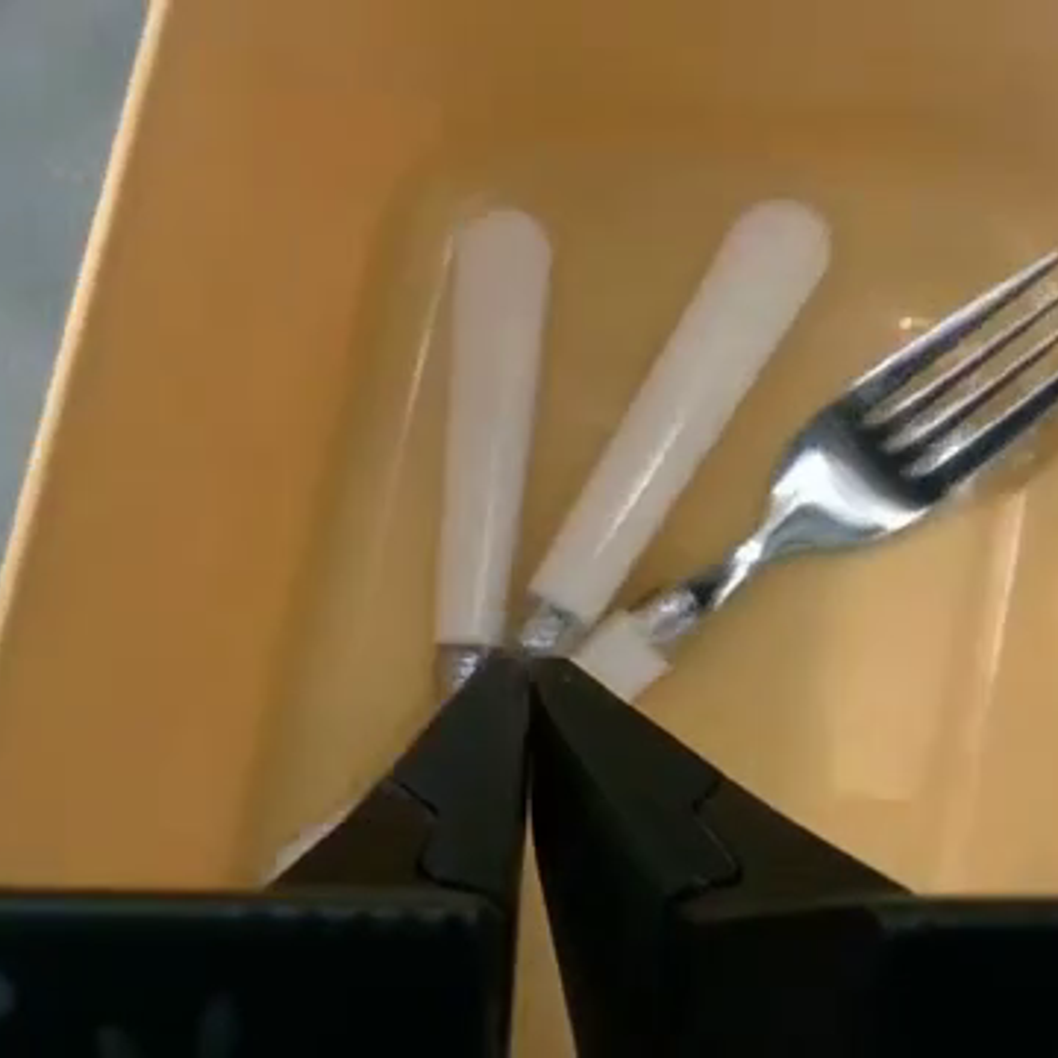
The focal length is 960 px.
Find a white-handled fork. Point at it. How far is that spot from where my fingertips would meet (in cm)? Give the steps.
Where the fingertips would meet: pixel (535, 703), depth ≈ 11.0 cm
White-handled fork: pixel (889, 454), depth ≈ 16.0 cm
Forward = object depth - fingertip depth = 16.0 - 11.0 = 5.0 cm
Right of the fingertips ≈ 6.4 cm
Down from the fingertips ≈ -3.3 cm
Distance = sqrt(forward^2 + right^2 + down^2) = sqrt(5.0^2 + 6.4^2 + (-3.3)^2) = 8.8 cm
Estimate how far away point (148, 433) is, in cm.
13.8
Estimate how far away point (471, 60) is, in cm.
17.1
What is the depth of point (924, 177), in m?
0.17
